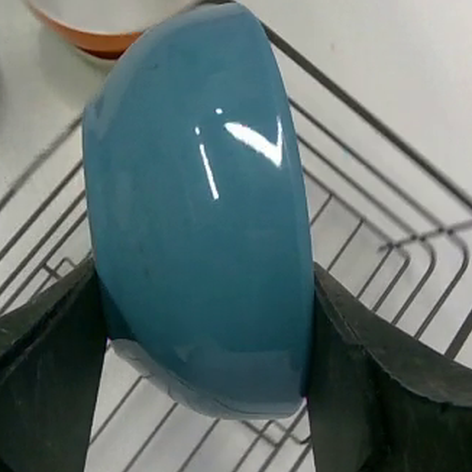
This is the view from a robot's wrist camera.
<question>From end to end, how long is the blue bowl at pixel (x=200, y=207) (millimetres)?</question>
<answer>around 98 millimetres</answer>
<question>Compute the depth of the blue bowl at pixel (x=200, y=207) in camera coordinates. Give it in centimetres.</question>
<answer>around 11.7 centimetres</answer>
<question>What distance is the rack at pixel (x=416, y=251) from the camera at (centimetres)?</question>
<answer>around 45.7 centimetres</answer>
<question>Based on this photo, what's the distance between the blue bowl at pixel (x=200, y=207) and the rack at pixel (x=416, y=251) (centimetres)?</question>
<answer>around 37.7 centimetres</answer>
